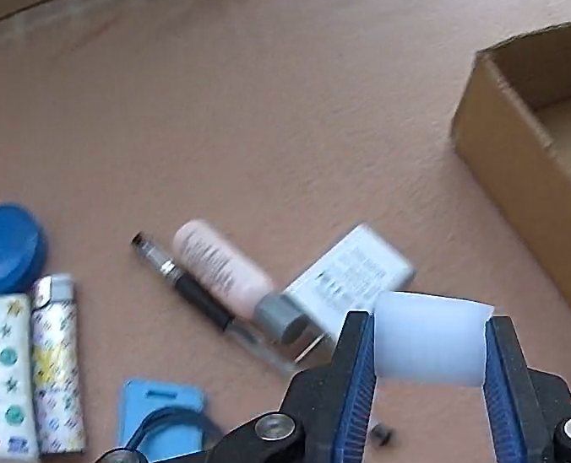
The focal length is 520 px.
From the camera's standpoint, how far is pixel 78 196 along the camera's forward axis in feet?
0.875

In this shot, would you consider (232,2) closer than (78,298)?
No

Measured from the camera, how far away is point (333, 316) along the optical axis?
0.208 m

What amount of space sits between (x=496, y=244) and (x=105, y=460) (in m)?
0.218

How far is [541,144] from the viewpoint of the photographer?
0.648ft

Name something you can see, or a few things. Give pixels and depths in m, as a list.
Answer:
- white cylindrical container [428, 340]: 0.115 m

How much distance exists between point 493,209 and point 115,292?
0.641ft

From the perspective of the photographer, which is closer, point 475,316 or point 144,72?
point 475,316

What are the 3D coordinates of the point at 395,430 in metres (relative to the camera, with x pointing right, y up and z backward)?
(0.043, -0.085, -0.206)

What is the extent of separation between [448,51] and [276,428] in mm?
296

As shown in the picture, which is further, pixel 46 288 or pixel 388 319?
pixel 46 288

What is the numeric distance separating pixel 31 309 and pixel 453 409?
0.650 ft

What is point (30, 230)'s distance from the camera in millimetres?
244

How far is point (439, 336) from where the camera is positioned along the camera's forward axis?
11.5cm

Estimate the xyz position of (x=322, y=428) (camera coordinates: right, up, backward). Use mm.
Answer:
(5, -34, -86)

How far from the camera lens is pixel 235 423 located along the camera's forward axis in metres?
0.211

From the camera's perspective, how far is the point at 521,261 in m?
0.240

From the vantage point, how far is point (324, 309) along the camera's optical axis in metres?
0.210
